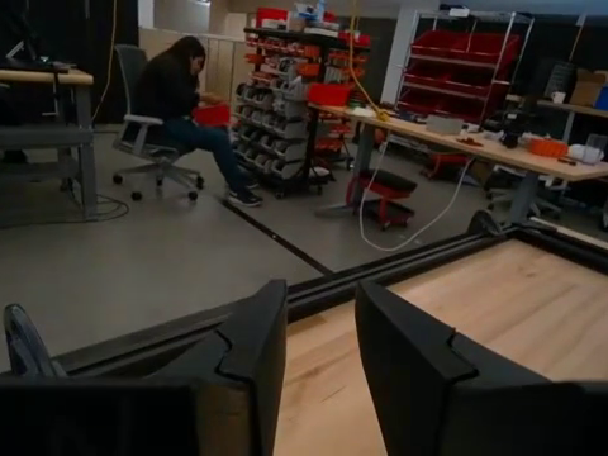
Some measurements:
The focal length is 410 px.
farther object (point (162, 132) | point (541, 91)): Point (541, 91)
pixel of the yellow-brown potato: No yellow-brown potato in view
camera-to-person distance: 2.95 meters
farther object (point (107, 213) | point (189, 27)): Point (189, 27)
